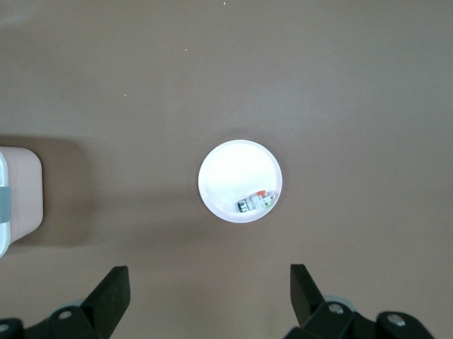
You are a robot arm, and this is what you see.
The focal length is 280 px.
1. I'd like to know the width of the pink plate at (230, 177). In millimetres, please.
186 mm or so.
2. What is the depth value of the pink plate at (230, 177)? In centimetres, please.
61.9 cm or so.
